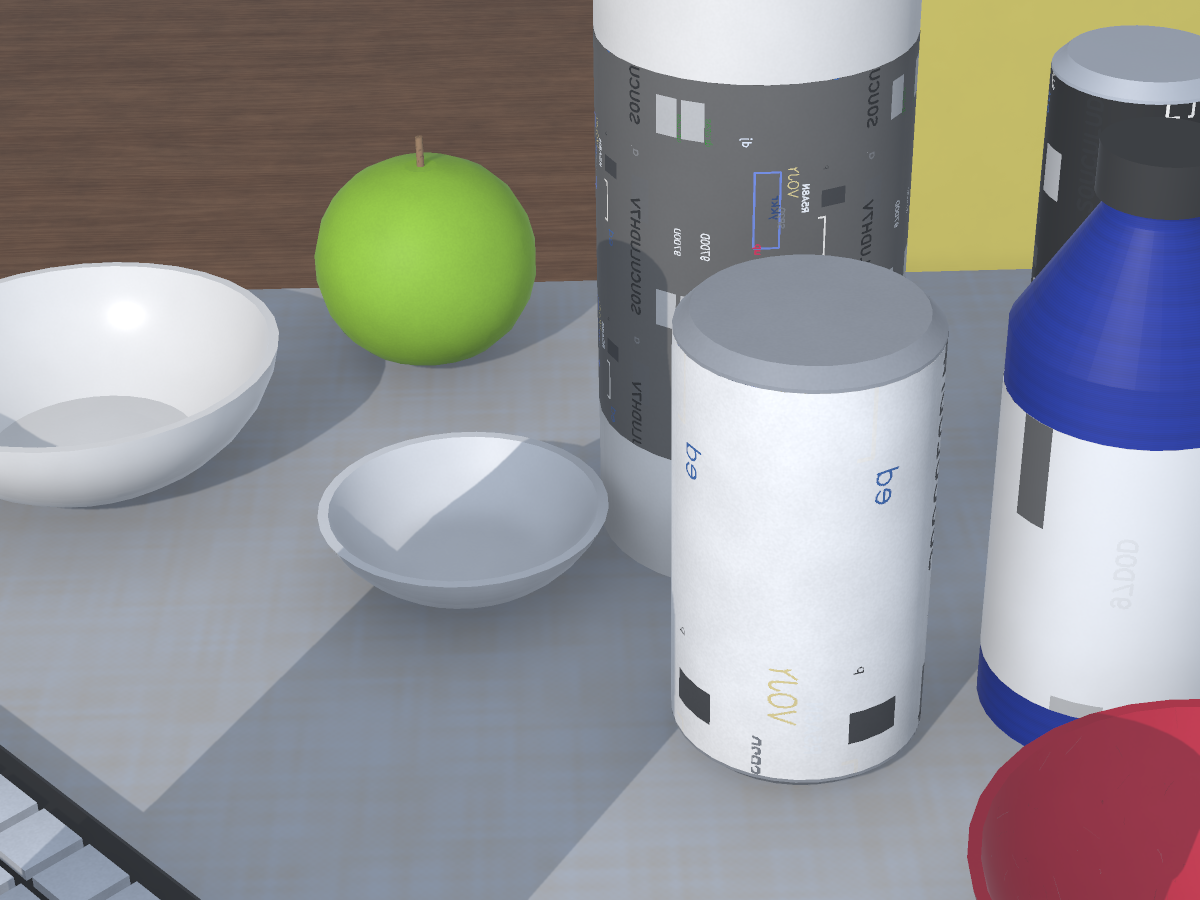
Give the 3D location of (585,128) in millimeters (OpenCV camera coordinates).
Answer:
(-19, -410, 2896)

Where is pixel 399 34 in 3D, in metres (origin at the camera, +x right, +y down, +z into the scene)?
(-0.282, -0.585, 3.195)

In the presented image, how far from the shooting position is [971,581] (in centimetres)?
65.7

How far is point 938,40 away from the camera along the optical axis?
7.744 ft

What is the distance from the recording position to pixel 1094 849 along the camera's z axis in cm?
53.3

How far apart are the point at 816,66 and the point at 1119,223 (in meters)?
0.091

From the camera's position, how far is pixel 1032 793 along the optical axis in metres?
0.524

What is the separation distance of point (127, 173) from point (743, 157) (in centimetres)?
230.9

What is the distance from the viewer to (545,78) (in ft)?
9.989

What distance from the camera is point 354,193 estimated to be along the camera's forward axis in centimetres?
74.5

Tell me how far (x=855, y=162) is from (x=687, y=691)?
5.70 inches

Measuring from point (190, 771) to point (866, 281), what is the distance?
0.703 ft

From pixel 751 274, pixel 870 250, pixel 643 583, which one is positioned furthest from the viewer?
pixel 643 583

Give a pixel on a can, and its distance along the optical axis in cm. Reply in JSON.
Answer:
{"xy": [803, 513], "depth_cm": 53.3}

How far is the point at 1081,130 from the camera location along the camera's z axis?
0.642 m

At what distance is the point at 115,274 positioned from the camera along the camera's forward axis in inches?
29.74

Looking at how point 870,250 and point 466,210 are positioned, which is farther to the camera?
point 466,210

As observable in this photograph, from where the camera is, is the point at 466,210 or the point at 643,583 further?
the point at 466,210
